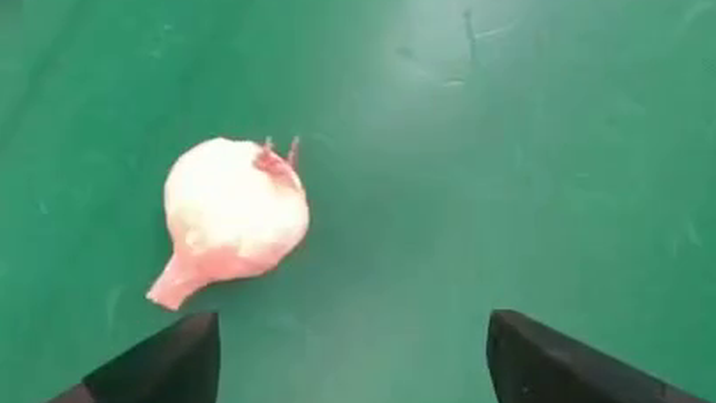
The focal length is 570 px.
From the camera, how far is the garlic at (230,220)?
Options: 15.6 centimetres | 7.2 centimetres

15.6 centimetres

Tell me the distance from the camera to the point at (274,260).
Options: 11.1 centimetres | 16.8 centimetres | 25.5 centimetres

16.8 centimetres

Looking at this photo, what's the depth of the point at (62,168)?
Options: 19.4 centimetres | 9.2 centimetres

19.4 centimetres

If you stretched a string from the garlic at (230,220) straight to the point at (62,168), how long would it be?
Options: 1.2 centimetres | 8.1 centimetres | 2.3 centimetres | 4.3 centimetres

8.1 centimetres

